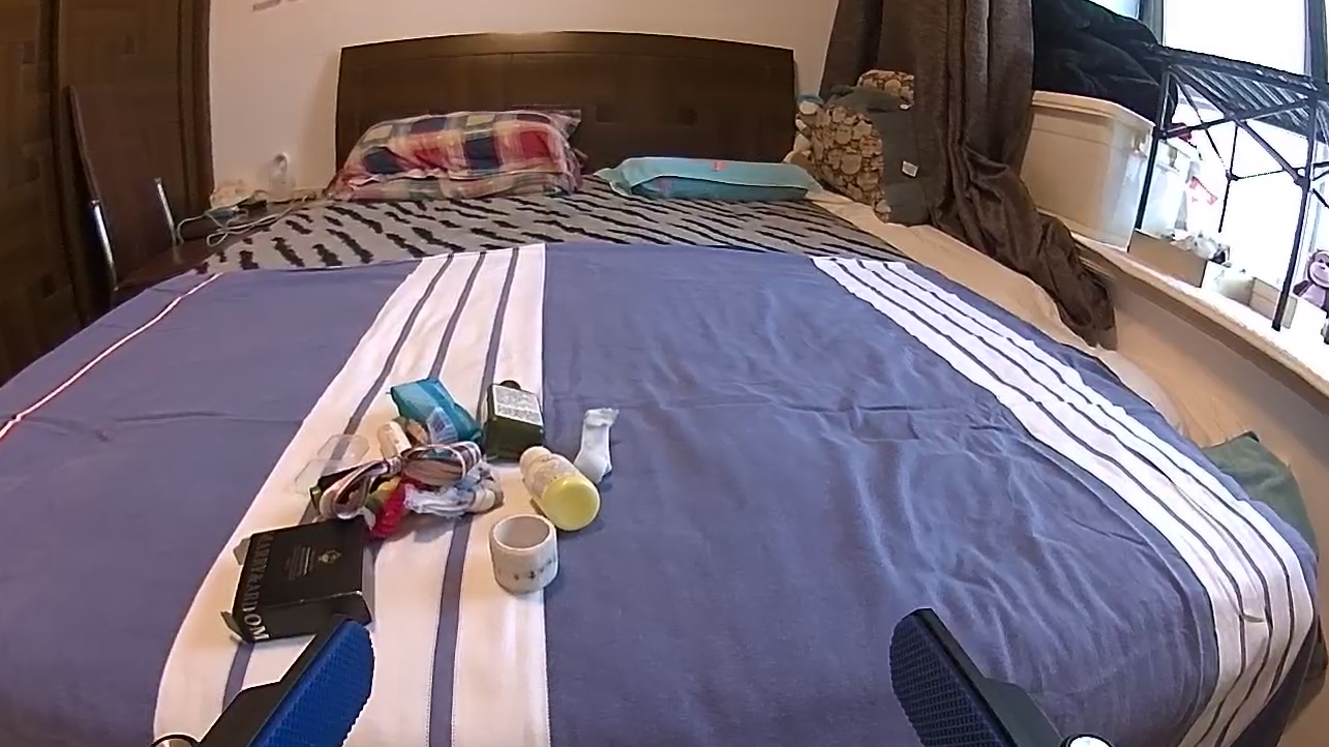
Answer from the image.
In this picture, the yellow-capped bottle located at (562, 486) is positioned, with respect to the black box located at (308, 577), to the right.
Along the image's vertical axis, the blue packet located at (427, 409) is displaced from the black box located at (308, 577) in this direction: up.
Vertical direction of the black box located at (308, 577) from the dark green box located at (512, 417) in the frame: down
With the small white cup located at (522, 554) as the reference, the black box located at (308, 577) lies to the left in the picture.
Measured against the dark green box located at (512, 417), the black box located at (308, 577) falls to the left in the image.
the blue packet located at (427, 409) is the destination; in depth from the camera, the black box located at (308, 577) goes farther
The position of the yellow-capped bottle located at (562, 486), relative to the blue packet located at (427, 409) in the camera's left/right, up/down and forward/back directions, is 11.0 centimeters right, 4.9 centimeters down and 10.2 centimeters back.
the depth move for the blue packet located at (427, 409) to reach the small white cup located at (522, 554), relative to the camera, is closer
